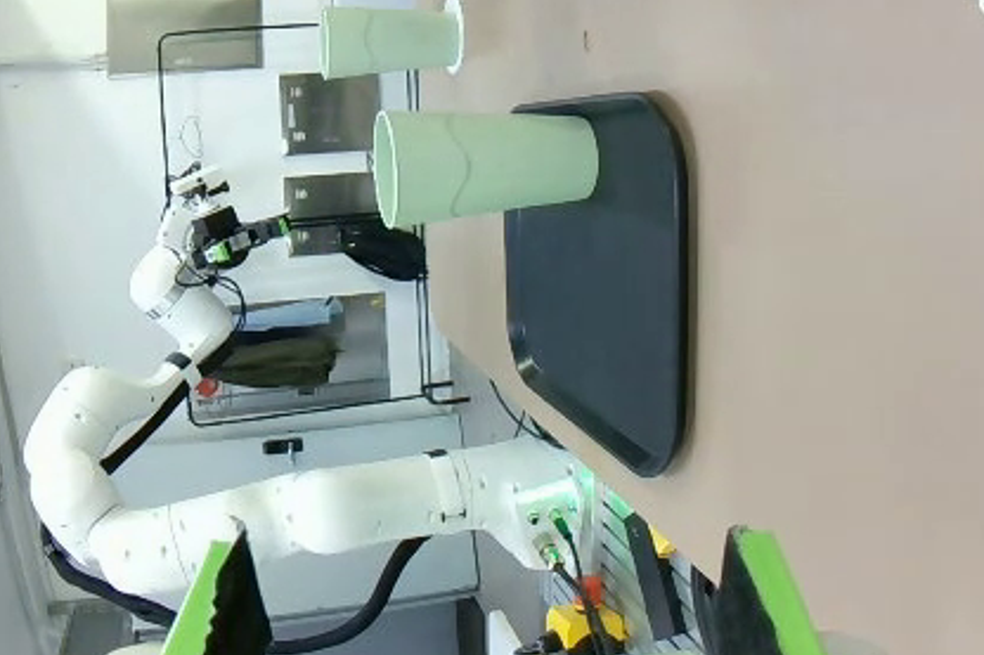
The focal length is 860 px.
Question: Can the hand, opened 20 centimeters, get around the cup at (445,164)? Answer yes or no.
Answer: yes

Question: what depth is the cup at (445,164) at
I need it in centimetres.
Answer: 59 centimeters

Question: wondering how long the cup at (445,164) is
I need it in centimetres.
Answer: 17 centimeters

